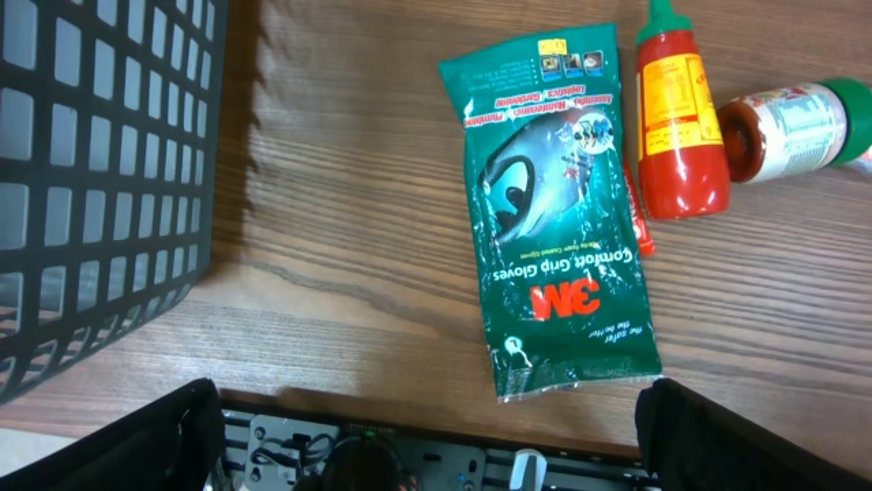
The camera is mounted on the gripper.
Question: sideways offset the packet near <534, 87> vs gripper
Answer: 7.5 cm to the right

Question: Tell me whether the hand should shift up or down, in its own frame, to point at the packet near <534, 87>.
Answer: up

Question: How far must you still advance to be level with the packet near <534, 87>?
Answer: 28.8 cm

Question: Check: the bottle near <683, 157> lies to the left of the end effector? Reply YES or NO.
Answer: NO

